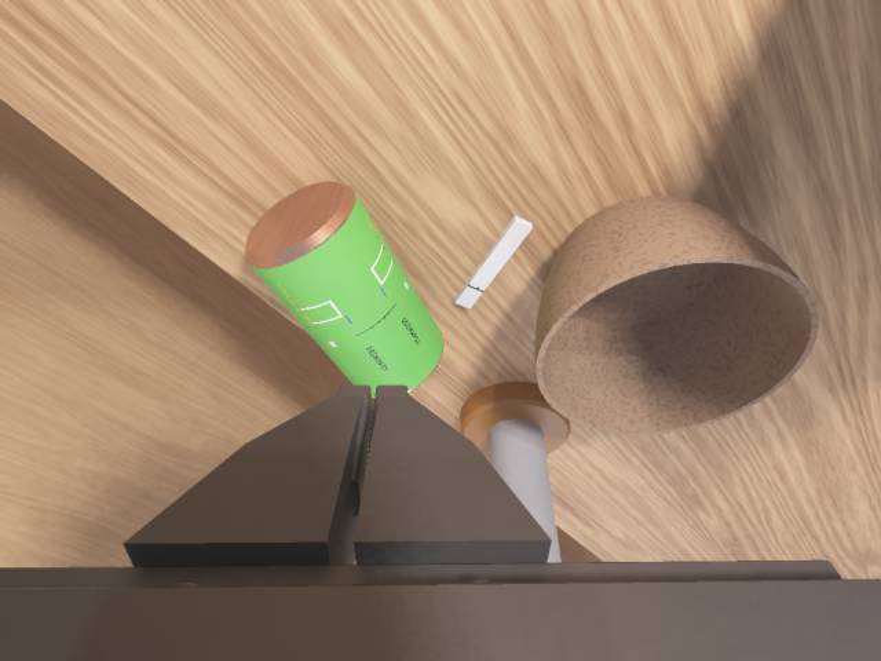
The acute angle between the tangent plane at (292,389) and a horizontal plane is 90°.
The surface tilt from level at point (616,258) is 84°.
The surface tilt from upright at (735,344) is 13°.
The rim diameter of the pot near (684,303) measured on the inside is 13 cm.
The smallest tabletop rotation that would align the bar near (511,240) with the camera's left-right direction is 63°.
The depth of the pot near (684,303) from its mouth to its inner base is 8 cm.
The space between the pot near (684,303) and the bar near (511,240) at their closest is 2 cm.
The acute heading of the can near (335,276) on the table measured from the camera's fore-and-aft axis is 25°.
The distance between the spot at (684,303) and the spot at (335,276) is 23 cm.
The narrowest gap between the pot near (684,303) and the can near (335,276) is 6 cm.
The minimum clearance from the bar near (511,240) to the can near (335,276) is 2 cm.
